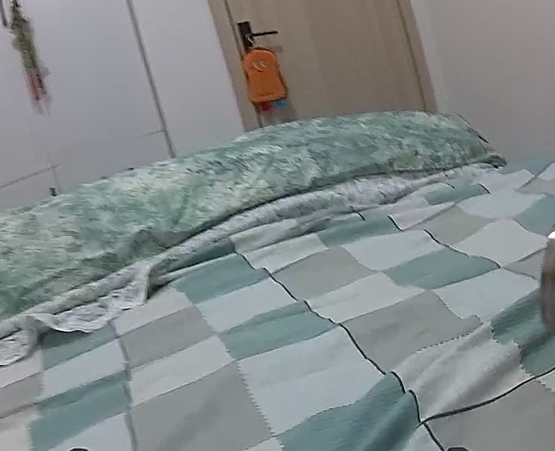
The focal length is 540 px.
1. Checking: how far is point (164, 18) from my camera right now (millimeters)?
The camera is 1950 millimeters from point (164, 18).
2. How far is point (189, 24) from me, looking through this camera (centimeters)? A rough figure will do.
Depth: 199 centimeters.
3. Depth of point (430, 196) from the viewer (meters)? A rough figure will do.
0.82 meters, roughly.
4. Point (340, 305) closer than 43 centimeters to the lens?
No
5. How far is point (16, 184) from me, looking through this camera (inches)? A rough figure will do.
71 inches.
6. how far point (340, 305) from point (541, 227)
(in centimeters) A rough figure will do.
The distance is about 28 centimeters.
